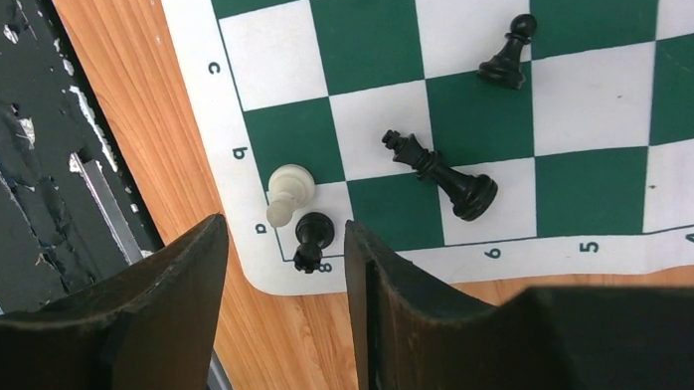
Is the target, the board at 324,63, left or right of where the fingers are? right
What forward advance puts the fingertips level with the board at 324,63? 5.7 centimetres
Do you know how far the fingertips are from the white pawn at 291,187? 3.2 centimetres
